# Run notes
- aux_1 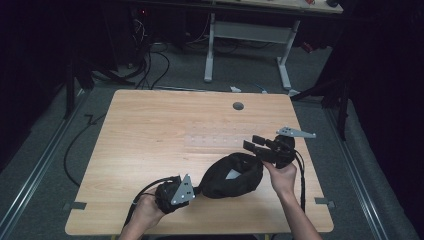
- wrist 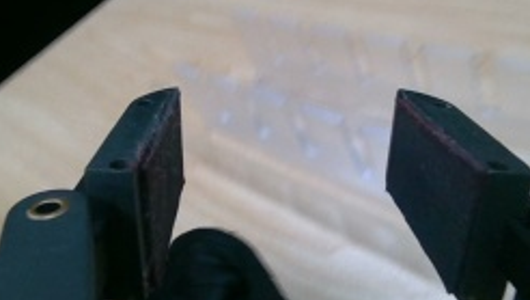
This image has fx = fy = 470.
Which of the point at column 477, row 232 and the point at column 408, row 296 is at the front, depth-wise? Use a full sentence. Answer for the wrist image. Between the point at column 477, row 232 and the point at column 408, row 296, the lens is nearest to the point at column 477, row 232.
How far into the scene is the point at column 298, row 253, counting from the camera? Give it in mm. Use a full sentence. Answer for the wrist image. The point at column 298, row 253 has a depth from the camera of 275 mm.
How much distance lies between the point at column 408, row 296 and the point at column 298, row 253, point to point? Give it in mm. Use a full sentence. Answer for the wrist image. Measured in 3D, the distance from the point at column 408, row 296 to the point at column 298, row 253 is 64 mm.
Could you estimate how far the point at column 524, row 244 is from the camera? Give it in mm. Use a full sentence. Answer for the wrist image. The point at column 524, row 244 is at a depth of 71 mm.
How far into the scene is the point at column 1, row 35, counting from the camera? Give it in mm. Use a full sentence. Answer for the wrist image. The z-distance from the camera to the point at column 1, row 35 is 799 mm.
